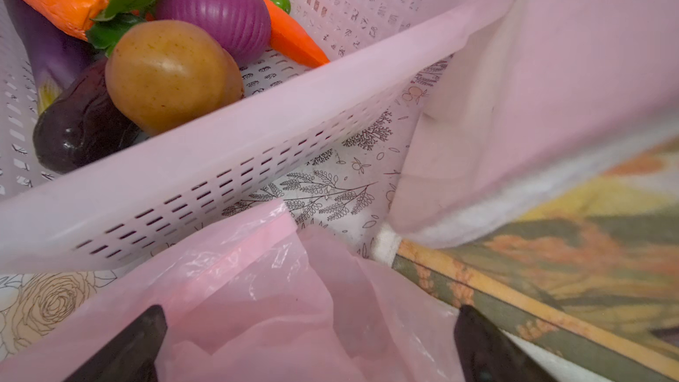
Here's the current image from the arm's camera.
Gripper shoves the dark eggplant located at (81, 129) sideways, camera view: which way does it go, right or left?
Left
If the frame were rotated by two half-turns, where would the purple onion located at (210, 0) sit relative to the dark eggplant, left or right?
Right
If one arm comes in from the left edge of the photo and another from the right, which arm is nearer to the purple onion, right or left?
Left
